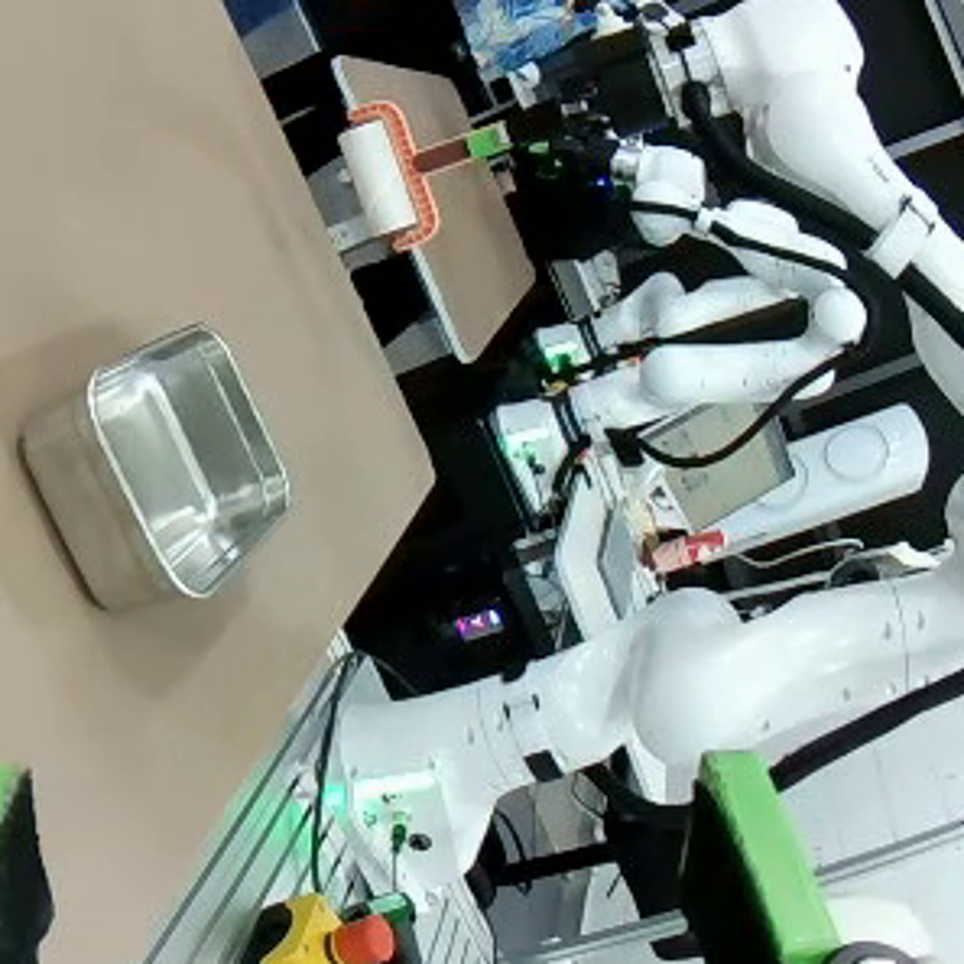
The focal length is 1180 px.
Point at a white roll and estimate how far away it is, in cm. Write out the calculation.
Position in the image: (365, 147)
Edges: (359, 124), (395, 232)
Size in pixels = sqrt((395 - 359)^2 + (232 - 124)^2) = 114 px
Physical size: about 10.3 cm
Depth = focal length * physical size / size in pixels = 1180 * 10.3 / 114 = 106.6 cm
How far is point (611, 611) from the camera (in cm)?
238.7
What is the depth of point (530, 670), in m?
1.09
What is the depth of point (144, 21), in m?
0.93
